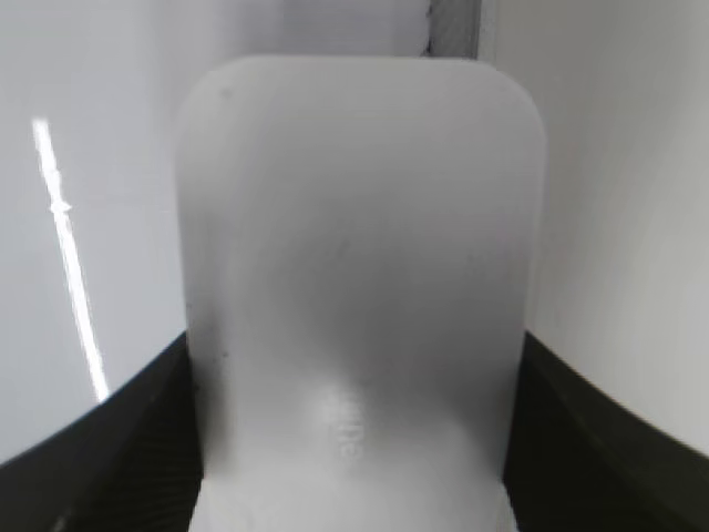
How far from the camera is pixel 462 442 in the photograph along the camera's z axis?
0.109 metres

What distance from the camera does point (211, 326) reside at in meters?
0.100

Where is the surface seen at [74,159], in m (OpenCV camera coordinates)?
(-0.092, -0.028, 0.179)

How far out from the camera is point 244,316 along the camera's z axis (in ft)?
0.325

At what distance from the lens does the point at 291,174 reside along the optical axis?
3.67 inches

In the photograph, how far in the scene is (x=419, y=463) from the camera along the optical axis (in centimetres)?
11.0

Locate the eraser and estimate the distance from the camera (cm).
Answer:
(360, 288), 9.9 cm

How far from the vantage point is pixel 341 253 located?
0.097m

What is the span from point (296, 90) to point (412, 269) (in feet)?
0.122

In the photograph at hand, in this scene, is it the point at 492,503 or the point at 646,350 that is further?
the point at 646,350

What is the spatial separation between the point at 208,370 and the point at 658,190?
0.494ft

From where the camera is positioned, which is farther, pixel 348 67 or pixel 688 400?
pixel 688 400

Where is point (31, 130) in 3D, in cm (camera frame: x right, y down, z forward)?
(-10.5, -3.7, 17.7)

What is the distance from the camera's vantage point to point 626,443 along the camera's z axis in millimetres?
74

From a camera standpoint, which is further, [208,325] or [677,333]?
[677,333]

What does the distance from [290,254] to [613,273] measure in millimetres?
134

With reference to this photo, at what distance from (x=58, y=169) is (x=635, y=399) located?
0.717ft

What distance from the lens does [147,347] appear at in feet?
0.659
